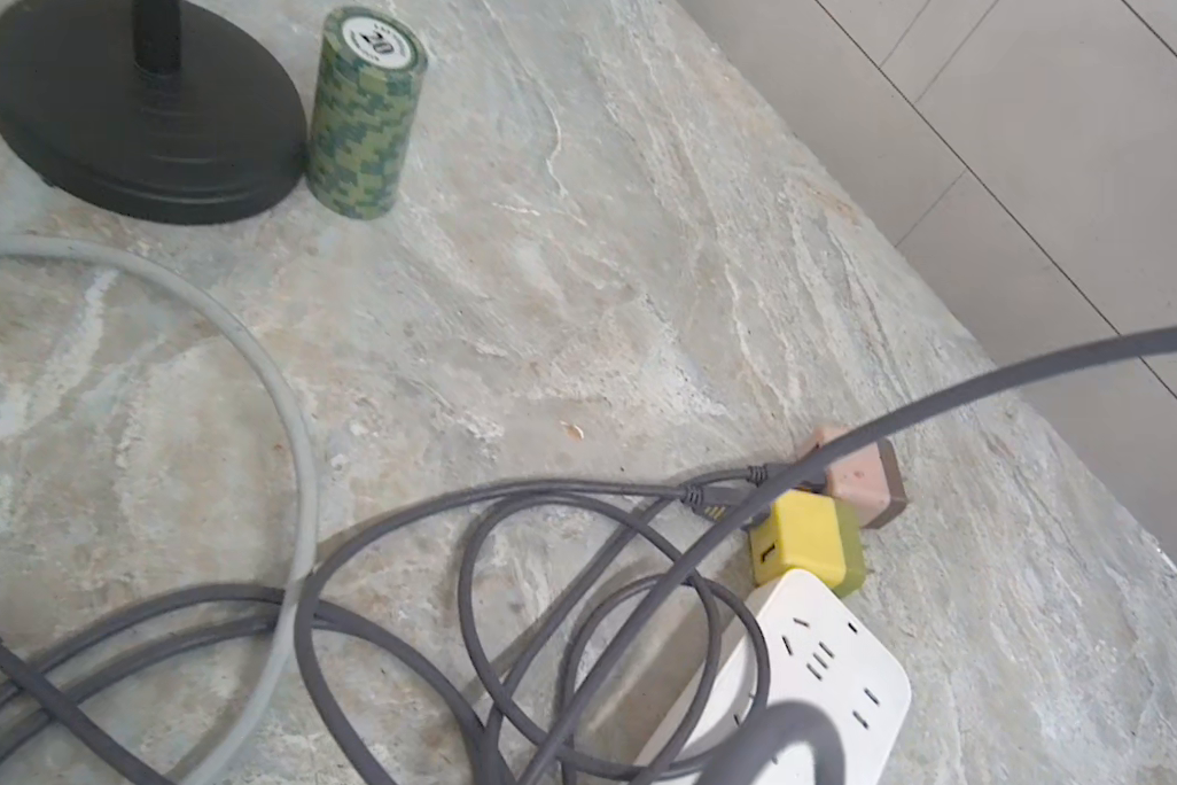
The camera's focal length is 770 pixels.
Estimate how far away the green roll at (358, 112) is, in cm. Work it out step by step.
Physical size ≈ 3.8 cm
Opposite edges: (314, 107), (413, 119)
Apparent size = √((413 − 314)² + (119 − 107)²) = 100 px
Depth = focal length × physical size ÷ apparent size = 770 × 3.8 ÷ 100 = 29.3 cm
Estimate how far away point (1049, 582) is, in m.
0.440
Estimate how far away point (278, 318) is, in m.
0.296
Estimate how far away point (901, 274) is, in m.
0.528
